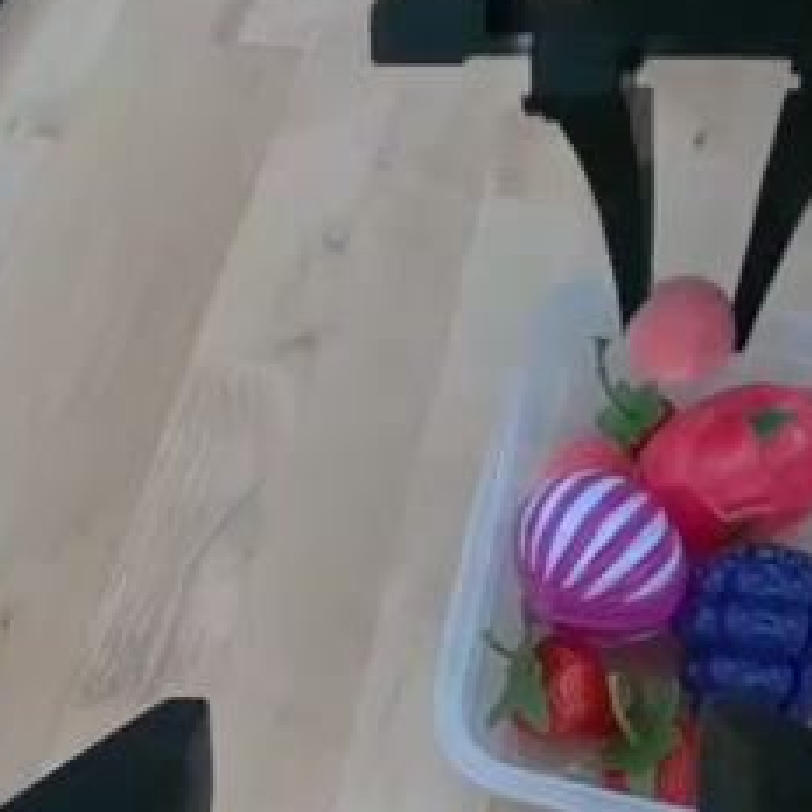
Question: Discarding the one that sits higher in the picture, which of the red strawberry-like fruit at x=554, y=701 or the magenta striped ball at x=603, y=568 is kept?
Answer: the red strawberry-like fruit

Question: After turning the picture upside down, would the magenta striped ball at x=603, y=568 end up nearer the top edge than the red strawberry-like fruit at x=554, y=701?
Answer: no

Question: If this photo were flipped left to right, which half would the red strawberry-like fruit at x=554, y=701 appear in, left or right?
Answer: left

